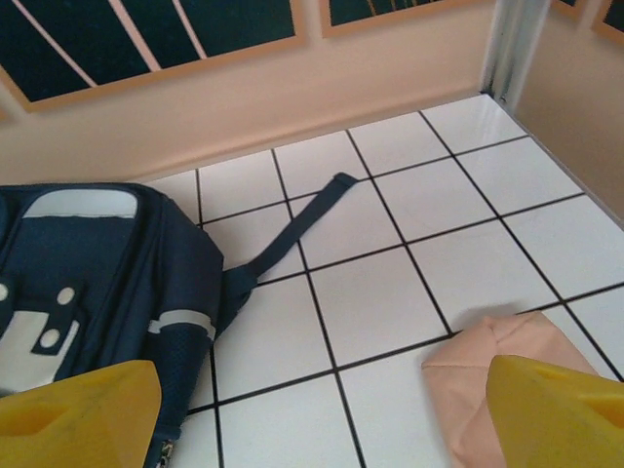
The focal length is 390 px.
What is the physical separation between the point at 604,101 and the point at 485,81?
0.172 meters

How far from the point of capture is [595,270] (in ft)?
1.103

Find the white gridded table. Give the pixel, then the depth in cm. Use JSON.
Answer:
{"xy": [390, 292], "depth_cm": 35.0}

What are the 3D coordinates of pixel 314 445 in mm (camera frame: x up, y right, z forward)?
(-152, 2, 281)

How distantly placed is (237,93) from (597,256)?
421 mm

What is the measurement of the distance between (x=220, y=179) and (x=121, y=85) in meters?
0.152

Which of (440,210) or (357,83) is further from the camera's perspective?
(357,83)

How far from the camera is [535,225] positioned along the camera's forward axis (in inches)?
14.72

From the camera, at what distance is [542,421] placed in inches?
2.82

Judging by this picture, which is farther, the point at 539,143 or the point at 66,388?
the point at 539,143

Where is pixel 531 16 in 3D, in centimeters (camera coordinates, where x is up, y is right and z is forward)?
(26.5, 26.3, 45.6)

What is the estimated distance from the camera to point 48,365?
0.276 meters

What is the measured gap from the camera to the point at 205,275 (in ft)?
1.040

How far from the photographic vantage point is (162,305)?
0.296m

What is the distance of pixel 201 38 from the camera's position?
42.1 cm

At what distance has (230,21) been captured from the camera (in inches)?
16.36

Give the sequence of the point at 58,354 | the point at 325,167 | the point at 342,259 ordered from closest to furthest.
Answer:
1. the point at 58,354
2. the point at 342,259
3. the point at 325,167

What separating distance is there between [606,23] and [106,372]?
515 millimetres
